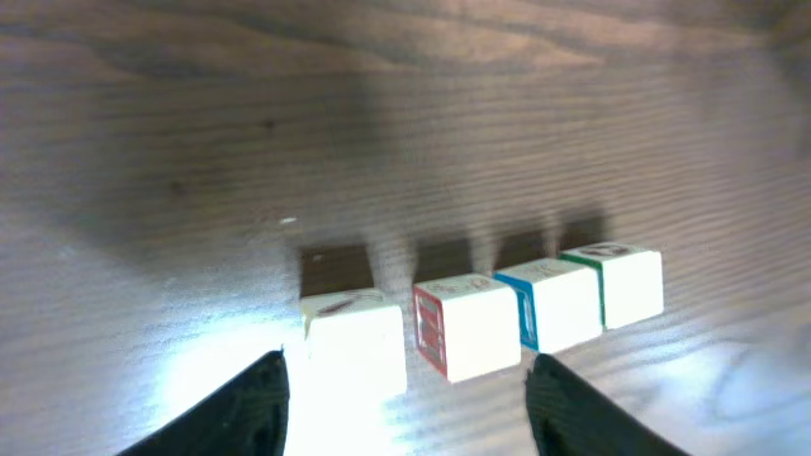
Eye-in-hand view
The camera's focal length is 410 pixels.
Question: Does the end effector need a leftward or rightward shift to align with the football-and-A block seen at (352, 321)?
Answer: left

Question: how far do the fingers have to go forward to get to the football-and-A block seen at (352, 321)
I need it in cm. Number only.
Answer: 3.3

